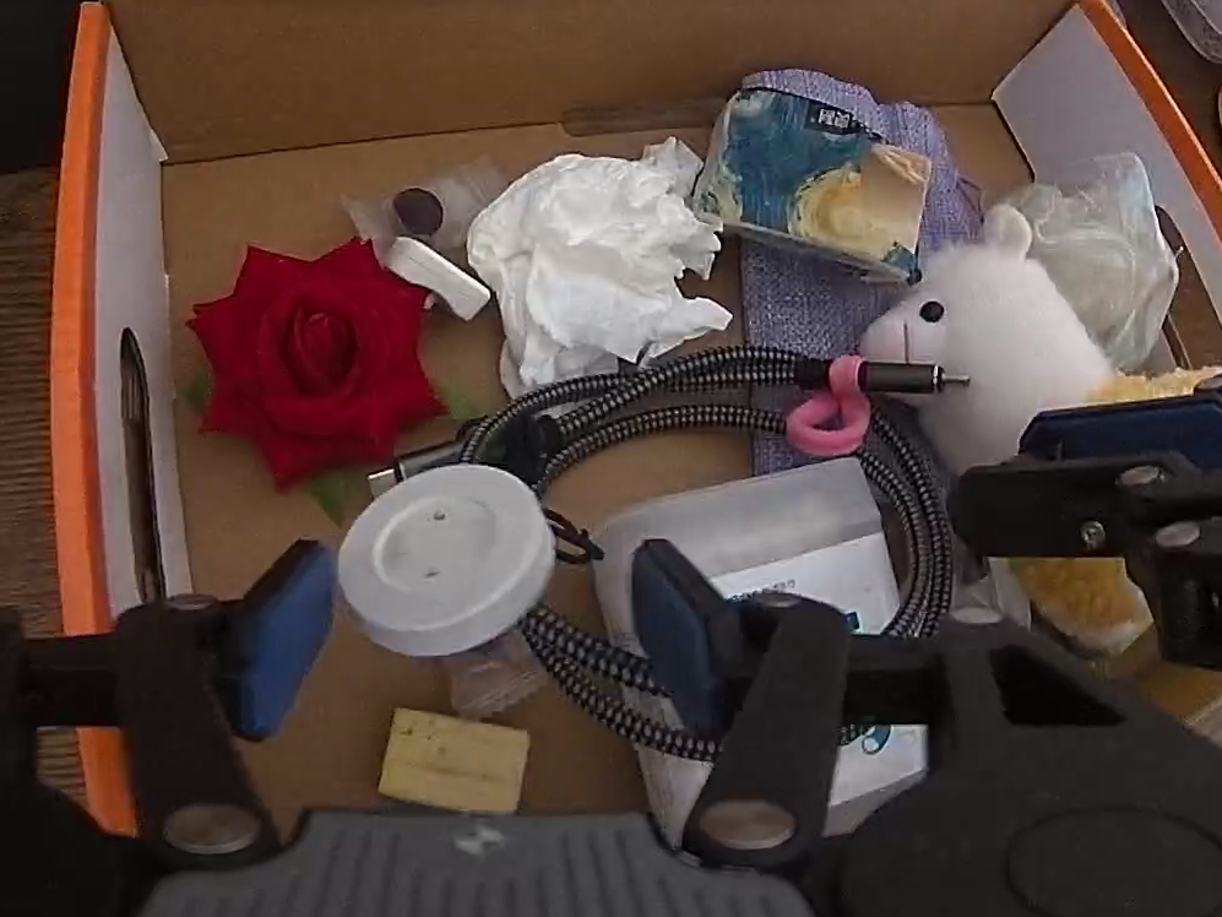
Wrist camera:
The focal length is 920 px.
How far does the camera sit from the white round disc @ 444,562? A rough figure will do. 0.15 meters
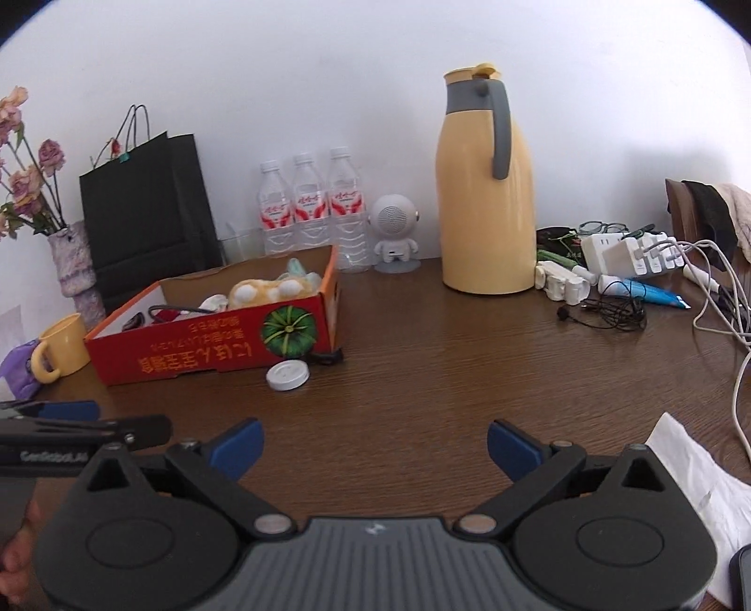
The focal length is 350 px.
How far does the camera sit from the yellow plush toy @ 265,290? A rough figure will do. 0.36 meters
